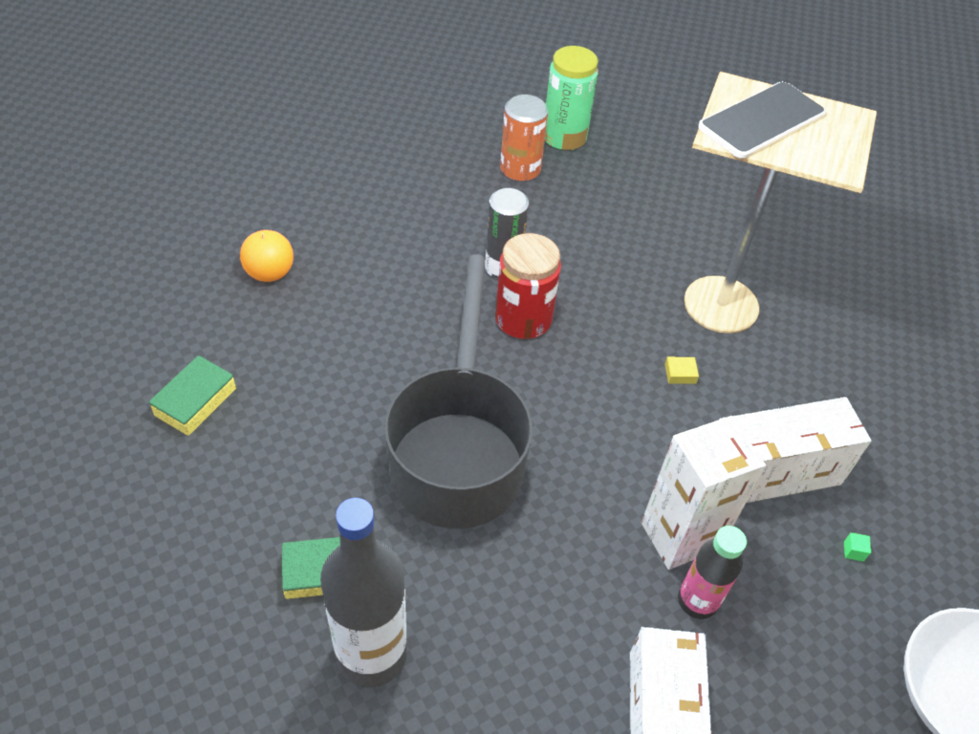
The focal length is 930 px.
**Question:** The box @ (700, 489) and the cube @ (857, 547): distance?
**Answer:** 27.0 cm

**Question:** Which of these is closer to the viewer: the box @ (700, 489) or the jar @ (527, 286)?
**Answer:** the box

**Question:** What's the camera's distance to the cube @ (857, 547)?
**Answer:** 108.3 cm

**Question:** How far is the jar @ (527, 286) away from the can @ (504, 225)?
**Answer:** 11.5 cm

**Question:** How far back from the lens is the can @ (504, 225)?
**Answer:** 125.9 cm

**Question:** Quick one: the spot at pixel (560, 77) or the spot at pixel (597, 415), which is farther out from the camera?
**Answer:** the spot at pixel (560, 77)

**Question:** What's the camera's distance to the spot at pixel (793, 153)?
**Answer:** 106.1 cm

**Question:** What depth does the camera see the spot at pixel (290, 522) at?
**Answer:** 108.8 cm

